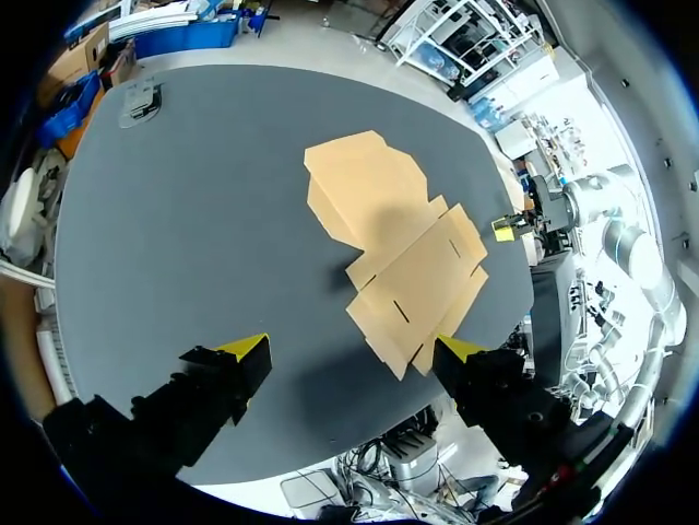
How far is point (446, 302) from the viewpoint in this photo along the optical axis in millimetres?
387

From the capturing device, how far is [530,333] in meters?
1.59

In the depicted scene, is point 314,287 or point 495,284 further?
point 495,284

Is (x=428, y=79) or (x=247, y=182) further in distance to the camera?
(x=428, y=79)

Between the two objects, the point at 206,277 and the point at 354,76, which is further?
the point at 354,76

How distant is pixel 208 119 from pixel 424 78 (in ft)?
10.88

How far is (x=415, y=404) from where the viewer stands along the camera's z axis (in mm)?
314

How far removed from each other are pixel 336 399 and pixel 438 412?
1510mm

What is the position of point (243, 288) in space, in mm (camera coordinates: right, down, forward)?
(-125, 37, 244)

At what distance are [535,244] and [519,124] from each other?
198.8 cm

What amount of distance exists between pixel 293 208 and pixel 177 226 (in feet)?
0.51

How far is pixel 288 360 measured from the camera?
0.25 metres

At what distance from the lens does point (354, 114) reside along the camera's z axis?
0.40m

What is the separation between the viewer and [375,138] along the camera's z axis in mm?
403

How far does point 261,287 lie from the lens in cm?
25.5

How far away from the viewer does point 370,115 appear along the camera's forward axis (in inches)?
16.48

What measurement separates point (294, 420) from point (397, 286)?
0.24 meters

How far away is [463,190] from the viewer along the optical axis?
20.14 inches

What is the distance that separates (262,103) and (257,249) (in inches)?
10.17

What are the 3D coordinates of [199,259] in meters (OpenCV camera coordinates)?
(-0.176, 0.004, 0.225)

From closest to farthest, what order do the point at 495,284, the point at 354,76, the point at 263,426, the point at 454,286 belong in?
1. the point at 263,426
2. the point at 454,286
3. the point at 495,284
4. the point at 354,76

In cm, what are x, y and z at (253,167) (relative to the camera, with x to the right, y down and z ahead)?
(-13.4, -12.2, 28.0)

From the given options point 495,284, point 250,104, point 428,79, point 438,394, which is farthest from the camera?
point 428,79
